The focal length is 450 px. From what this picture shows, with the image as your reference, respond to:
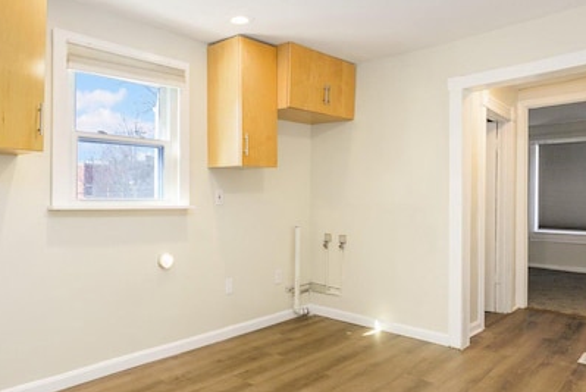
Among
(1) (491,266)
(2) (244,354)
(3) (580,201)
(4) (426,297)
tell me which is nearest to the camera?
(2) (244,354)

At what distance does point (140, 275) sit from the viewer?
3.02 m

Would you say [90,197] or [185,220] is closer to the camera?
[90,197]

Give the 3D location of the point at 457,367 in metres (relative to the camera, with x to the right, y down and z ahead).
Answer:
(1.14, 1.22, 3.33)

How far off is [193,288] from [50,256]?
1179mm

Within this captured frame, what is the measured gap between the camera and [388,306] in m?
4.13

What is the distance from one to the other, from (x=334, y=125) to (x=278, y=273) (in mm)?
1542

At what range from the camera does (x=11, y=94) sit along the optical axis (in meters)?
2.08

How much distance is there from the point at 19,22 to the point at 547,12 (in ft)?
10.8

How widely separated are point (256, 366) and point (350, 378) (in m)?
0.64

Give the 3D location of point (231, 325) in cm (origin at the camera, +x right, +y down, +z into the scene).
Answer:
(-54, 111, 373)

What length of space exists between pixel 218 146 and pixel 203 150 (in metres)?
0.13

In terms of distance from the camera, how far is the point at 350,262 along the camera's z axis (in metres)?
4.37

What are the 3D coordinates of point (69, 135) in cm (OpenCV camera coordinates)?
(-140, -38, 264)

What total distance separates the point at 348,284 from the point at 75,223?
265 cm

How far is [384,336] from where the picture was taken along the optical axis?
395cm

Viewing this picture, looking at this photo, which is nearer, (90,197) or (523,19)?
(90,197)

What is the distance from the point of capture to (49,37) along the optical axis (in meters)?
2.54

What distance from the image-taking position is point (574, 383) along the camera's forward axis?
3.15 metres

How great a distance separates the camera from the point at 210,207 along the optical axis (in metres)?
3.57

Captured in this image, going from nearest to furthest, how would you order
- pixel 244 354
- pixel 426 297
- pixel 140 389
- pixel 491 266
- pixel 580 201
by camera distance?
pixel 140 389 → pixel 244 354 → pixel 426 297 → pixel 491 266 → pixel 580 201

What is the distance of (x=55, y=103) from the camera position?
2.55 meters

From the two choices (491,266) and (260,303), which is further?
(491,266)
